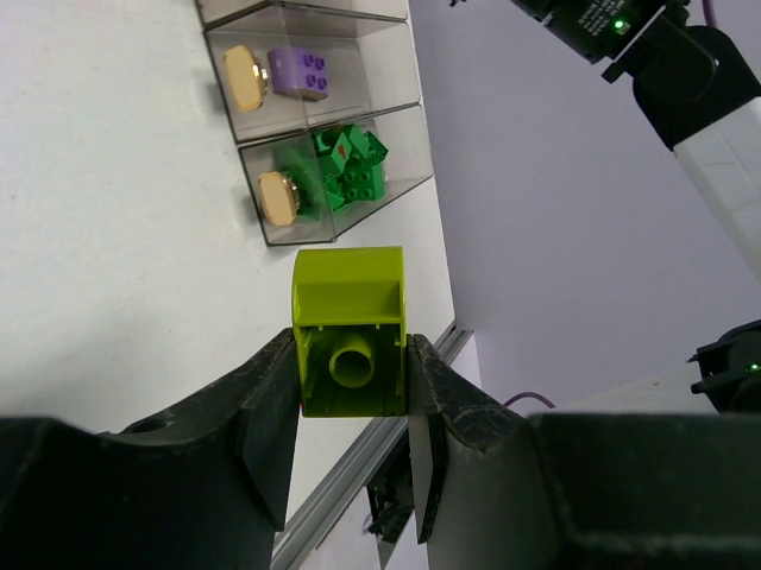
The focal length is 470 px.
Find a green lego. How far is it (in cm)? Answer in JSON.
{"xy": [350, 333], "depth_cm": 14.2}
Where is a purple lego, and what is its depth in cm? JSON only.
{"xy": [291, 77], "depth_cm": 30.1}
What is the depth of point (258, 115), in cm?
32.3
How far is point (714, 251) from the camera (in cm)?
61.6
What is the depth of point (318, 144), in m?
0.376
